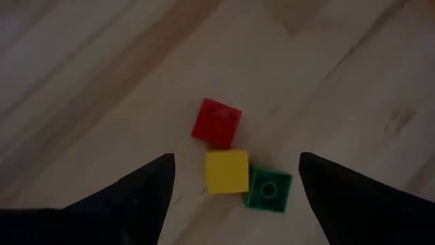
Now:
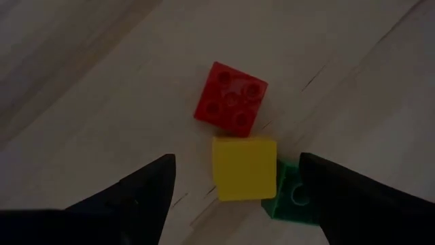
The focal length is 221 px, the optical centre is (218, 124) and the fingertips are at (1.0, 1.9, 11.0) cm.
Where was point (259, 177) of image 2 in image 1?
[236, 176]
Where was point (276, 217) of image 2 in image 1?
[251, 206]
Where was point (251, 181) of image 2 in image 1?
[230, 179]
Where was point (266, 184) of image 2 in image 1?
[241, 181]
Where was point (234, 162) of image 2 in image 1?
[219, 165]
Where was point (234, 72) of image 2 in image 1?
[219, 105]
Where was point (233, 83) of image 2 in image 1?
[218, 112]
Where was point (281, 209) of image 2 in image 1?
[254, 200]
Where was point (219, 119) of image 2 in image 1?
[209, 136]
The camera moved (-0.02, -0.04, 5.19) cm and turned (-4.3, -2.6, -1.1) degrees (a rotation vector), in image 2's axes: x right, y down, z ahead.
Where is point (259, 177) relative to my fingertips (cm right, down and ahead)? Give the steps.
Same point in image 1: (236, 176)
Lens distortion: small
With the camera's turn undone = (236, 176) rotated by (4.3, 2.6, 1.1) degrees = (245, 159)
Disparity in y = 159 - 177 = -18 px
Pixels from centre = 159 - 124 = 35 px
Depth = (focal length * move down - pixels from centre * move ahead) / disparity = (221 * (-0.04) - 35 * 5.19) / (-18) = (-8.84 - 181.65) / (-18) = -190.49 / (-18) = 10.6 cm
Right of the camera = (x - centre x) * depth / focal length = (259 - 218) * 10.6 / 221 = 2.0 cm
Down from the camera = (y - centre y) * depth / focal length = (177 - 124) * 10.6 / 221 = 2.5 cm
Offset = (right, down, depth) - fingertips = (2.0, 2.5, 10.6) - (1.0, 1.9, 11.0) = (1.0, 0.6, -0.4) cm
Between the fingers? yes
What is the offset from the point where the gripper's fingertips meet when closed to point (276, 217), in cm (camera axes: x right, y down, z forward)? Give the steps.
Same point in image 1: (251, 206)
Lens distortion: small
With the camera's turn undone = (251, 206) rotated by (4.3, 2.6, 1.1) degrees = (259, 189)
Disparity in y = 189 - 217 = -28 px
Pixels from centre = 189 - 124 = 65 px
Depth = (focal length * move down - pixels from centre * move ahead) / disparity = (221 * (-0.04) - 65 * 5.19) / (-28) = (-8.84 - 337.35) / (-28) = -346.19 / (-28) = 12.4 cm
Right of the camera = (x - centre x) * depth / focal length = (276 - 218) * 12.4 / 221 = 3.3 cm
Down from the camera = (y - centre y) * depth / focal length = (217 - 124) * 12.4 / 221 = 5.2 cm
Offset = (right, down, depth) - fingertips = (3.3, 5.2, 12.4) - (1.0, 1.9, 11.0) = (2.3, 3.3, 1.4) cm
Between the fingers? no
